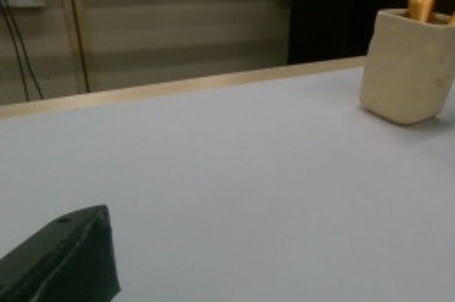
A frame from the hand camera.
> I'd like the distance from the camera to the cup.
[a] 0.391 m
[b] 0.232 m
[a] 0.391 m
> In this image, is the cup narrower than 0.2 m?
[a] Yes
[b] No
[a] Yes
